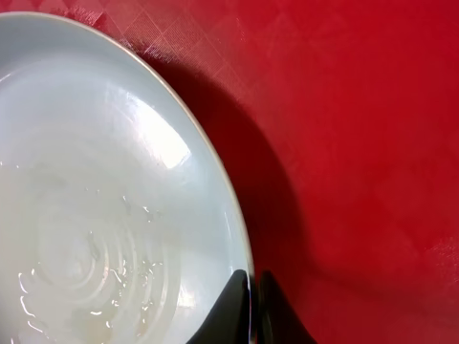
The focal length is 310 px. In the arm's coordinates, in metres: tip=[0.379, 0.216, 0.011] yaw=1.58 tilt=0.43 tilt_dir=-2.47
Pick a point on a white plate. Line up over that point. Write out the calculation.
White plate: at (98, 237)
Where the gripper would land: (266, 262)
Offset right in the picture ≈ -0.067 m
Offset up in the picture ≈ 0.006 m
Picture right, in the arm's axes = (cos(yaw), sin(yaw)) = (cos(1.58), sin(1.58)) = (-0.009, 1.000)
Picture up, in the arm's axes = (-sin(yaw), cos(yaw)) = (-1.000, -0.009)
Move = offset right × picture right + offset up × picture up = -0.067 × (-0.009, 1.000) + 0.006 × (-1.000, -0.009) = (-0.005, -0.067) m
Goal = tip + move = (0.379, 0.216) + (-0.005, -0.067) = (0.374, 0.149) m
Distance to move = √((-0.005)² + (-0.067)²) = 0.067 m
Lined up before moving (within 0.02 m)? 0.067 ≥ 0.02, so no
